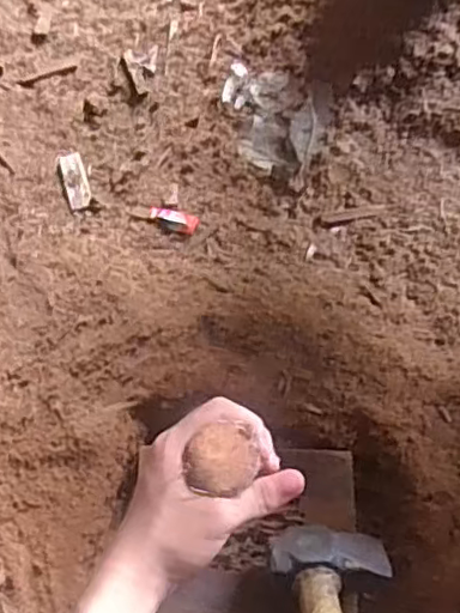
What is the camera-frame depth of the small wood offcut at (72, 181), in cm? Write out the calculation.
Opposite edges: (66, 153), (83, 210)
Actual span parallel to the image plane ~ 6.0 cm
Apparent span = sqrt((83 - 66)**2 + (210 - 153)**2) = 59 px
Focal length ~ 720 px
Depth = focal length * actual span / apparent span = 720 * 6.0 / 59 = 73.2 cm
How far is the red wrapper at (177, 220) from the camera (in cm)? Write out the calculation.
Opposite edges: (149, 211), (197, 227)
Actual span parallel to the image plane ~ 4.9 cm
Apparent span = sqrt((197 - 149)**2 + (227 - 211)**2) = 51 px
Depth = focal length * actual span / apparent span = 720 * 4.9 / 51 = 69.2 cm
